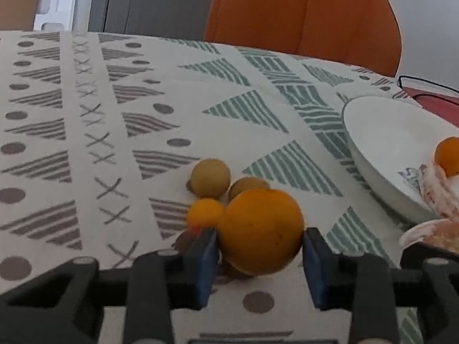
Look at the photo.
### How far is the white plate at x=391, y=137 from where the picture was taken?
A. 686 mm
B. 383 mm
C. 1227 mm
B

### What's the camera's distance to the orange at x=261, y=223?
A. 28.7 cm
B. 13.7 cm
B

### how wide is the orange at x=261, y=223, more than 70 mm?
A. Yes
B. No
B

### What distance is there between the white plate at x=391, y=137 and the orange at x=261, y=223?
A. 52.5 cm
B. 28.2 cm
B

